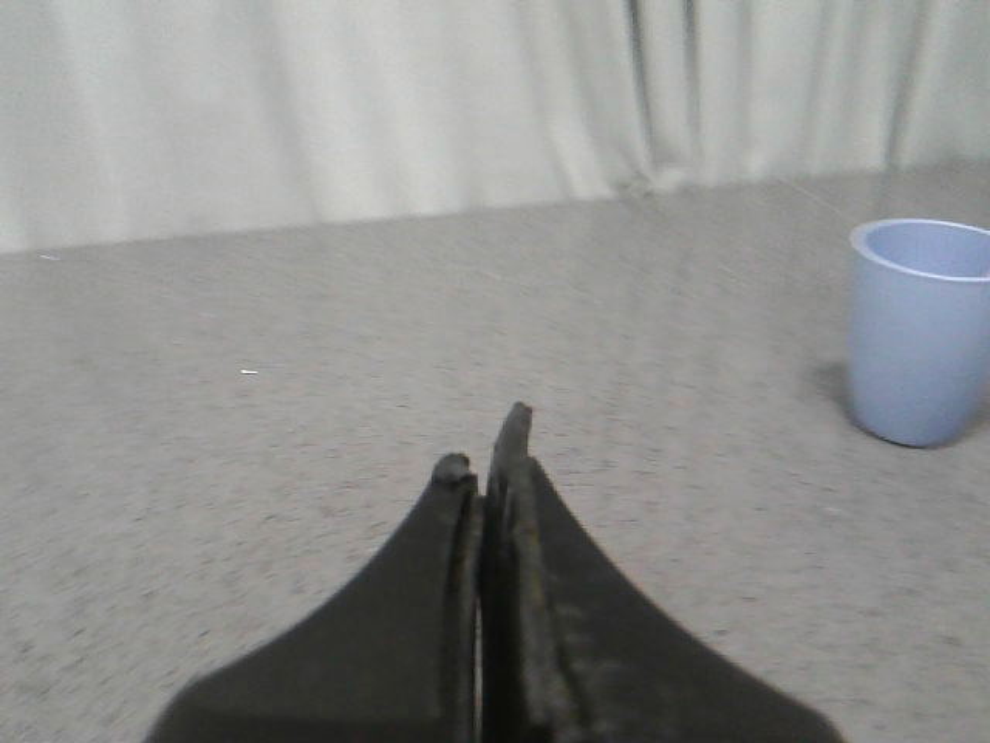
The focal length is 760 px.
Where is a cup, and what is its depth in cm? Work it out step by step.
Position in the image: (919, 333)
Edges: (919, 219), (919, 446)
Size in pixels = 446 - 219 = 227 px
Actual size ≈ 12.2 cm
Depth = focal length × actual size / size in pixels = 760 × 12.2 / 227 = 40.8 cm
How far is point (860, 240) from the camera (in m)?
0.396
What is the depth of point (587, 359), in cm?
50.7
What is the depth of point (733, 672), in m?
0.066
